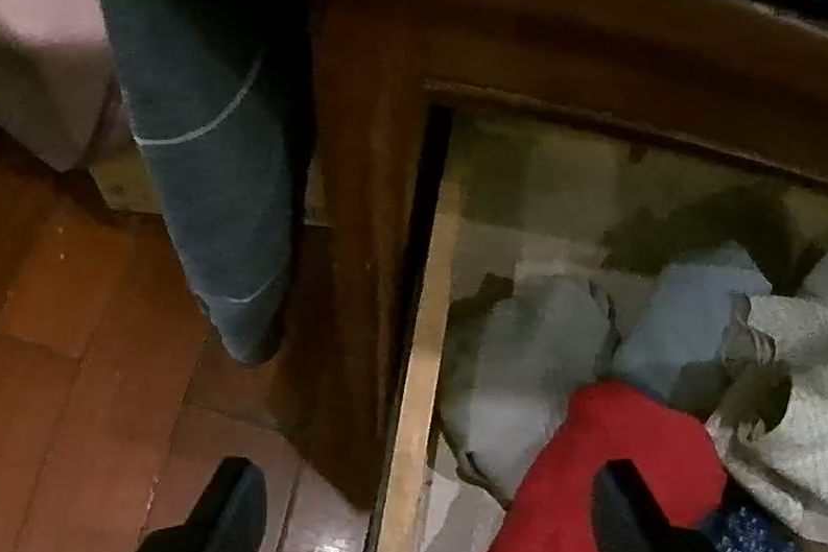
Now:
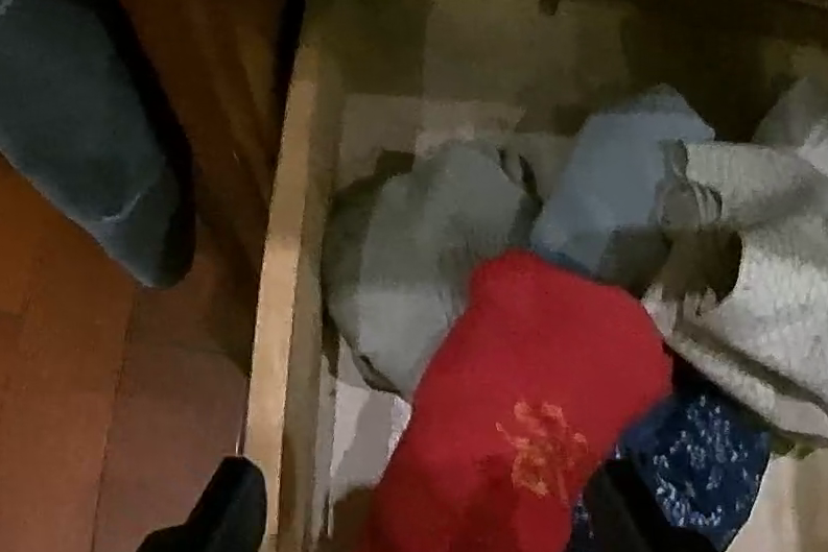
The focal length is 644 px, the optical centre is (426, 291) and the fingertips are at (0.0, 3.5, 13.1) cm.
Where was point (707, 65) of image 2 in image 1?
[766, 222]
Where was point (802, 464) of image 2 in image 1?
out of view
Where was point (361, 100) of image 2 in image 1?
[471, 227]
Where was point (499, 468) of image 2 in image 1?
out of view
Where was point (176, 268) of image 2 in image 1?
[269, 349]
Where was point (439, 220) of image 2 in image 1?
[543, 344]
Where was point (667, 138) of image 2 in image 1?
[734, 289]
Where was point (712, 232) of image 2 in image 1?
[766, 372]
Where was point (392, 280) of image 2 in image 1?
[500, 392]
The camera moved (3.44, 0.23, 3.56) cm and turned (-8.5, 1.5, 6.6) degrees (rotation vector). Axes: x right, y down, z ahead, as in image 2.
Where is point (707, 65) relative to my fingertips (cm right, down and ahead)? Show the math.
Same point in image 1: (766, 222)
Lens distortion: too large to triangulate
Estimated depth ≈ 28.6 cm
Right of the camera ≈ 14.1 cm
Down from the camera ≈ -11.3 cm
From the fingertips = (right, down, depth) - fingertips = (14.1, -11.3, 28.6) - (0.0, 3.5, 13.1) = (14.1, -14.8, 15.5) cm
Between the fingers? no
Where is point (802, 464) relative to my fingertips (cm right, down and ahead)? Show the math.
Same point in image 1: out of view, so can't triangulate
Estimated depth ≈ 23.2 cm
Right of the camera ≈ 15.9 cm
Down from the camera ≈ 7.4 cm
From the fingertips = (right, down, depth) - fingertips = (15.9, 7.4, 23.2) - (0.0, 3.5, 13.1) = (15.9, 3.9, 10.1) cm
Between the fingers? no
